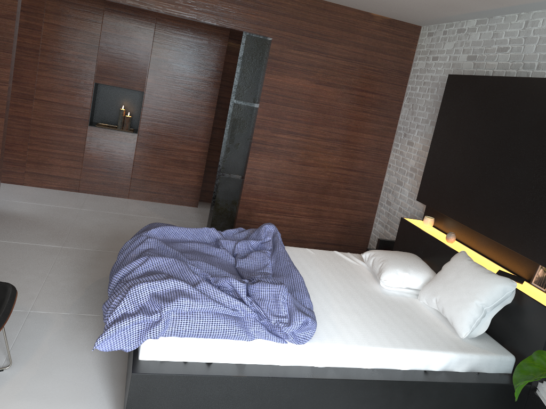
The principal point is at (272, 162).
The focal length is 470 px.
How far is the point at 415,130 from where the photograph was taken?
4.63m

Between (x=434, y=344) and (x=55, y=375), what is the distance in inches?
79.7

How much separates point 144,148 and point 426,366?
4066 millimetres

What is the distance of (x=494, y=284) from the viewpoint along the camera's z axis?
278cm

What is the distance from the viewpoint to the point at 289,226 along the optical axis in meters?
4.90

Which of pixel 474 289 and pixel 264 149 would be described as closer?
pixel 474 289

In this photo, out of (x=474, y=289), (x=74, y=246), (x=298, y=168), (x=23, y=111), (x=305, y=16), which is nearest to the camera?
(x=474, y=289)

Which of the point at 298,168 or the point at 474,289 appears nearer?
the point at 474,289

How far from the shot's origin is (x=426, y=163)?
4063 millimetres

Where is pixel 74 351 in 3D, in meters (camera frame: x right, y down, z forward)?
(-1.10, 1.05, 2.63)

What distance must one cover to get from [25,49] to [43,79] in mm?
351

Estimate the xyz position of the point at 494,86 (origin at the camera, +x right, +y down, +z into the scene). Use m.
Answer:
(1.60, -0.55, 3.41)

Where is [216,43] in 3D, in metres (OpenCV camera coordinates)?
(-0.66, -1.40, 5.55)

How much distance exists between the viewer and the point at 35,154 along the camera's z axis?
17.5ft

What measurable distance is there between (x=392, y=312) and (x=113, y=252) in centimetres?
239

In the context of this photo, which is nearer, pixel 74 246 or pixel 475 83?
pixel 475 83

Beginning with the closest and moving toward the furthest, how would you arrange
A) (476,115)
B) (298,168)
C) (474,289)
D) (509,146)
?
(474,289) → (509,146) → (476,115) → (298,168)

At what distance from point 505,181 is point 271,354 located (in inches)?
77.6

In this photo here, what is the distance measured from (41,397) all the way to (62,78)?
3.84 meters

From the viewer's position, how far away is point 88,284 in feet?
11.2

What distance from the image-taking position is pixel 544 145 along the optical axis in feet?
9.52

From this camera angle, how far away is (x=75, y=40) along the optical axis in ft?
17.0

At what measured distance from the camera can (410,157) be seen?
465 cm
